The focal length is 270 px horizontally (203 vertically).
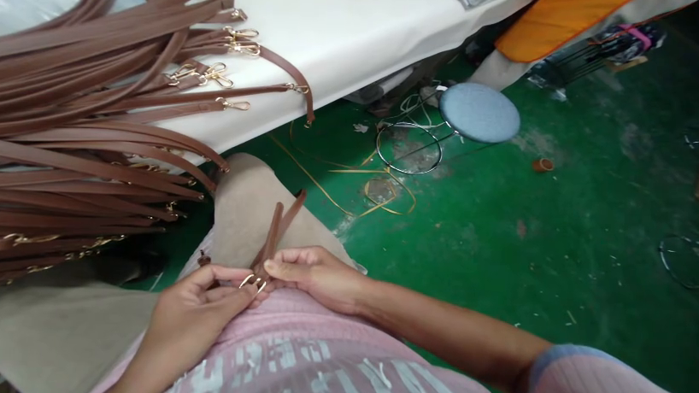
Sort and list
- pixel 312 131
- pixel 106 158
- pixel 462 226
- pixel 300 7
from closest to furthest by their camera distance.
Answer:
pixel 106 158 < pixel 300 7 < pixel 312 131 < pixel 462 226

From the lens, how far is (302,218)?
0.48 m

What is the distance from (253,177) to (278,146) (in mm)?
612

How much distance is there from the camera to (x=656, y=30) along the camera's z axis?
1304 millimetres

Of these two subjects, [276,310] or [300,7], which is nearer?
[276,310]

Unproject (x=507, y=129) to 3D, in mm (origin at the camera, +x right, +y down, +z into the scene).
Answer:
(508, -288, 863)

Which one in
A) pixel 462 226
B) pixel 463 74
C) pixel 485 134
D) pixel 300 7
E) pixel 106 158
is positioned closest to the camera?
pixel 106 158

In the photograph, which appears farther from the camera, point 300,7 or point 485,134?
point 485,134

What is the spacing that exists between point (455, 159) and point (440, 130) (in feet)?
0.68

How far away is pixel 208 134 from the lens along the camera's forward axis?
33.1 cm

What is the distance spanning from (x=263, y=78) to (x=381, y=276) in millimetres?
1037

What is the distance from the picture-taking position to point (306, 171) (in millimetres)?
1070

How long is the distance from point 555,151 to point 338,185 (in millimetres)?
1429

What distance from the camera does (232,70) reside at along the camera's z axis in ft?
0.93

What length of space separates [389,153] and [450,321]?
997 millimetres

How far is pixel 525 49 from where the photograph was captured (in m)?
0.82

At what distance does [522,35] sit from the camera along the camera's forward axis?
2.627 feet

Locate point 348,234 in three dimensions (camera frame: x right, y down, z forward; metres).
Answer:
(-0.007, 0.188, 1.113)

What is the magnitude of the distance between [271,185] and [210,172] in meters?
0.17

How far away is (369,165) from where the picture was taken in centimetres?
117.9

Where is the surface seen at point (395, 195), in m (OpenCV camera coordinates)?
(0.197, -0.013, 1.204)

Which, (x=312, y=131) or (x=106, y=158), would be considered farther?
(x=312, y=131)

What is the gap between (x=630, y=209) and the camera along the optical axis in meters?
1.89
